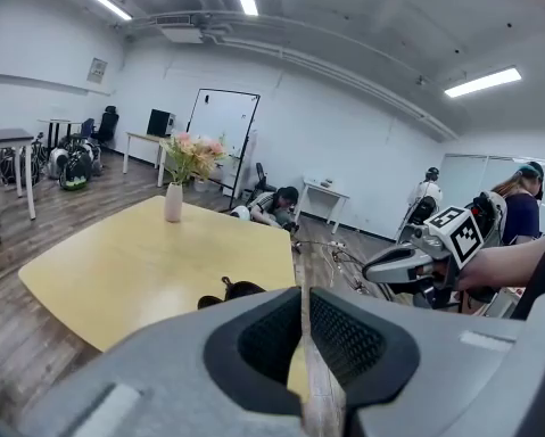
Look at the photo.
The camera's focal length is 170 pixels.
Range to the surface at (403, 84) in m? 2.19
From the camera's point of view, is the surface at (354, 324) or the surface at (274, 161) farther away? surface at (274, 161)
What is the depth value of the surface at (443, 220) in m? 0.19
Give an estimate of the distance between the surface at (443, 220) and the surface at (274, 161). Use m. 3.33
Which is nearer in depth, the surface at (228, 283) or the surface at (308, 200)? surface at (228, 283)
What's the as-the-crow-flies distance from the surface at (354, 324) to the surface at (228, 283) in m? 0.37
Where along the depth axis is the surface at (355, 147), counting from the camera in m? 3.03
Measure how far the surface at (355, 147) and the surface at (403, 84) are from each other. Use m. 1.70
